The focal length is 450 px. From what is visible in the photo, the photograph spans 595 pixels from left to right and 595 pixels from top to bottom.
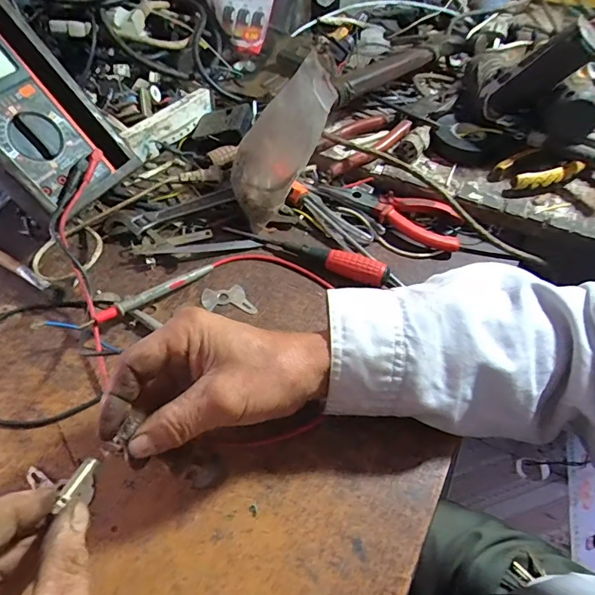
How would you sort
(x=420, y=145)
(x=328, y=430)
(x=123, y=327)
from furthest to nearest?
(x=420, y=145)
(x=123, y=327)
(x=328, y=430)

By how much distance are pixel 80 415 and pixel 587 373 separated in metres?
0.362

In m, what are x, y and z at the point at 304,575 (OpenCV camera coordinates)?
(0.004, 0.172, 0.281)

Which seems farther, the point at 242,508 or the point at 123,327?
the point at 123,327

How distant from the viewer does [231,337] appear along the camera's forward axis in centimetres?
27.8

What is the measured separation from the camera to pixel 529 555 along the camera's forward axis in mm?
522

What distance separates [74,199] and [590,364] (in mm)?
441

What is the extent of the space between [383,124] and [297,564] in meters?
0.452

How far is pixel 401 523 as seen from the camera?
0.989 feet

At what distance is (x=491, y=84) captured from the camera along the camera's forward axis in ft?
1.641

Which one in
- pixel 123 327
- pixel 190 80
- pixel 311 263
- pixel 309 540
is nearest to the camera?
pixel 309 540

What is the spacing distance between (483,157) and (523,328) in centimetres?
25.3

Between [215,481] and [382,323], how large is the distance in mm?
157

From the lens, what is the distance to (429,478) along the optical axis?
1.045 feet

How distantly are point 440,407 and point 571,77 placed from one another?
14.47 inches

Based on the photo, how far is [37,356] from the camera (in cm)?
36.4

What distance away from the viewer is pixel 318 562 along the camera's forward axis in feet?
0.935

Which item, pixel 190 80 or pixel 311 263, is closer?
pixel 311 263

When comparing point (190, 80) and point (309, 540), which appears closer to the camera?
point (309, 540)

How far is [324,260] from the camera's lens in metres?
0.429

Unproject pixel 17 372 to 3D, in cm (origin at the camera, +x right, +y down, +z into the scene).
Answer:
(-21.9, 5.9, 35.5)

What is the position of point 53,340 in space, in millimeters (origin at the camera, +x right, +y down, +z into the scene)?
(-201, 36, 373)

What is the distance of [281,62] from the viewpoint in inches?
22.60
